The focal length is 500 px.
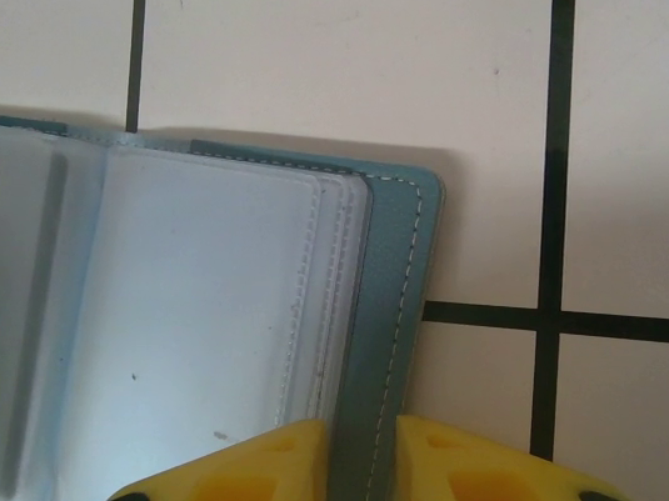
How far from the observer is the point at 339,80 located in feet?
0.34

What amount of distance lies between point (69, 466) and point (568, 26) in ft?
0.45

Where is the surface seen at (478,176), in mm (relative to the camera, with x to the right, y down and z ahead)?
(27, -14, 92)

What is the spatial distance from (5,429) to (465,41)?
0.14 metres

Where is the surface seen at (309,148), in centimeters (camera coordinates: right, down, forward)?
(-0.5, -2.2, 10.6)

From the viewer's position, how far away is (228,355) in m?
0.10

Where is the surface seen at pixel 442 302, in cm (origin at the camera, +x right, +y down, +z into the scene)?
(2.1, 1.0, 9.4)

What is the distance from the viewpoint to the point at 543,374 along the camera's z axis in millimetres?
86

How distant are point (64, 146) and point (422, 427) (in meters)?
0.10

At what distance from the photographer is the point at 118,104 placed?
129mm

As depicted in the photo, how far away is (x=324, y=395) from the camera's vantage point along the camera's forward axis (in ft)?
0.30

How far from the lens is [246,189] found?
9.4 cm

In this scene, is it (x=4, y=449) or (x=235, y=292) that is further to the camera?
(x=4, y=449)

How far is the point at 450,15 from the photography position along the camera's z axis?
0.313 ft

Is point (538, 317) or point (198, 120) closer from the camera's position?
point (538, 317)

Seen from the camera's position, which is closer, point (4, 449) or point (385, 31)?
point (385, 31)

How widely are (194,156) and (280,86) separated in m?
0.03

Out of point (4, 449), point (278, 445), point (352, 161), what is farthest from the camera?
point (4, 449)

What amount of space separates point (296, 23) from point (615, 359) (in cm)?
9.2

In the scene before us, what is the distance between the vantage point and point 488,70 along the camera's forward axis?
92 mm

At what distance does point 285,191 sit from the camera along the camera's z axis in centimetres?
9.1

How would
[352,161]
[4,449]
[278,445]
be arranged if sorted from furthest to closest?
1. [4,449]
2. [352,161]
3. [278,445]

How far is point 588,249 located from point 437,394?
0.04 metres
